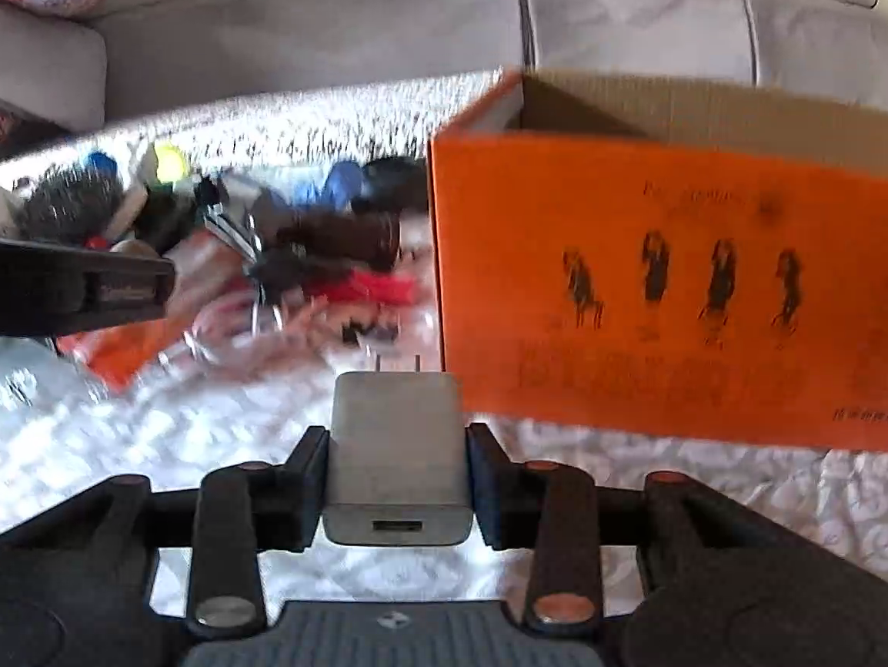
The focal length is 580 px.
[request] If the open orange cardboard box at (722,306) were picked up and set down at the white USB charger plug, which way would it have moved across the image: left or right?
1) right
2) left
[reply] 2
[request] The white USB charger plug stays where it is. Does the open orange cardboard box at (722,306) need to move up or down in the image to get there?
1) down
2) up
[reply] 1
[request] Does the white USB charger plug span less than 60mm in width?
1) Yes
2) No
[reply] 1
